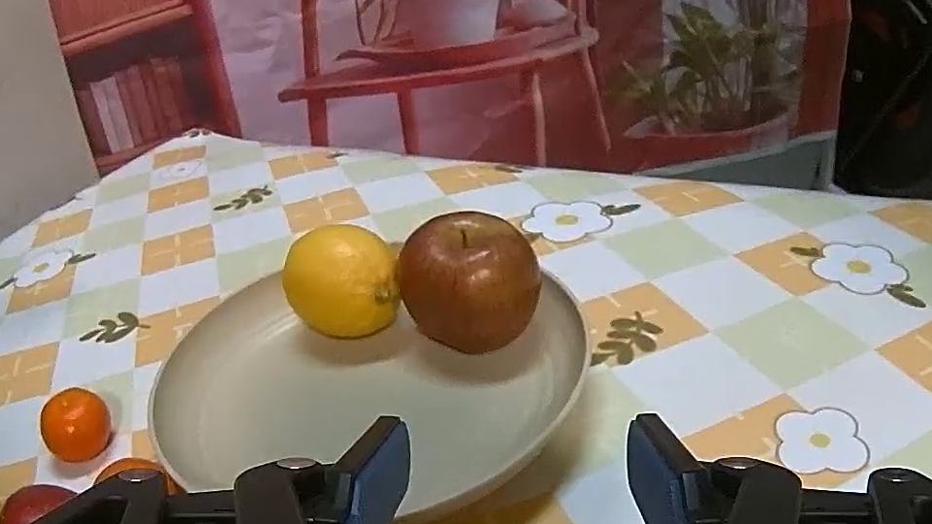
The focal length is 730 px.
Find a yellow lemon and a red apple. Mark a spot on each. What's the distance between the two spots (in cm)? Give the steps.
Yellow lemon: at (338, 281), depth ~ 32.7 cm
Red apple: at (470, 281), depth ~ 30.8 cm
Difference across the image ~ 6.2 cm
Depth difference = 32.7 - 30.8 = 1.9 cm
Straight-line distance = sqrt(difference across the image**2 + depth difference**2) = sqrt(6.2**2 + 1.9**2) = 6.5 cm
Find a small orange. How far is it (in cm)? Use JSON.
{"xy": [76, 424], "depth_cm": 28.2}
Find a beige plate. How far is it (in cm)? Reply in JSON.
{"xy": [241, 408], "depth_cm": 31.2}
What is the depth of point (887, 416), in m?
0.27
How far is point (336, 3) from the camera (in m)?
0.89
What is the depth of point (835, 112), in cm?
125.6
